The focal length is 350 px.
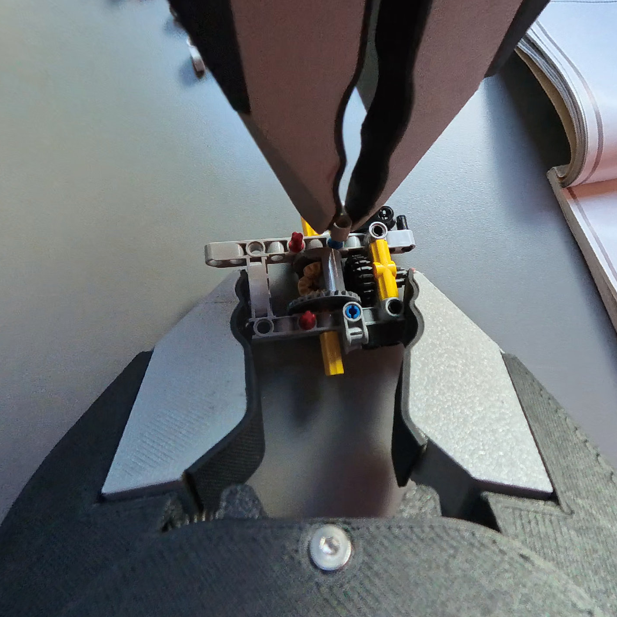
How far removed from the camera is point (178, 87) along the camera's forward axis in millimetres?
178

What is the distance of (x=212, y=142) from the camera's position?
0.171 meters

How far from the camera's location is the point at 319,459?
0.138 meters

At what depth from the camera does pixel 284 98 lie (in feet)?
0.249

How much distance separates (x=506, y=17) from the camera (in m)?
0.073

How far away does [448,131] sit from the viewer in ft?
0.575

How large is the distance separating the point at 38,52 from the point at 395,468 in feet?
0.805

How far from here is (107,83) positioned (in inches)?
6.99

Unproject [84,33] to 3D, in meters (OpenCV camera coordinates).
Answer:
(-0.113, -0.140, 0.184)

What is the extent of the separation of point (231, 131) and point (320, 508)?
17.2cm

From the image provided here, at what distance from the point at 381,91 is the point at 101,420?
4.10 inches

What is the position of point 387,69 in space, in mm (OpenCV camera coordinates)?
(20, -60, 86)

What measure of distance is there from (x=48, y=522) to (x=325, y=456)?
0.096m

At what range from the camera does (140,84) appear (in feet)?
0.584

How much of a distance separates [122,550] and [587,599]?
0.065 meters

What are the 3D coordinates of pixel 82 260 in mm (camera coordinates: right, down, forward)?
(-96, -21, 156)

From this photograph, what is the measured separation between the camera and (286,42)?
0.066 metres
